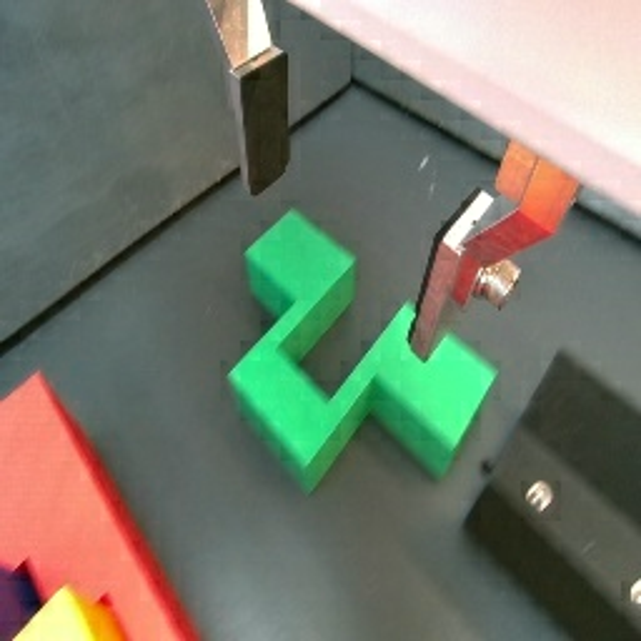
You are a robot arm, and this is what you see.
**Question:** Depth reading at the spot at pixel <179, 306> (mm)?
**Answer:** ~284 mm.

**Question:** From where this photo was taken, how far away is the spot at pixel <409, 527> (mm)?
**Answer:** ~206 mm.

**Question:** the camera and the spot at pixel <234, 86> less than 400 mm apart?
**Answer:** Yes.

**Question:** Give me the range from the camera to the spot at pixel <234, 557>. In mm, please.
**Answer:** ~202 mm.

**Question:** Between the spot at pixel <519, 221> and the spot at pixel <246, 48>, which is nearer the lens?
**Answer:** The spot at pixel <519, 221>.

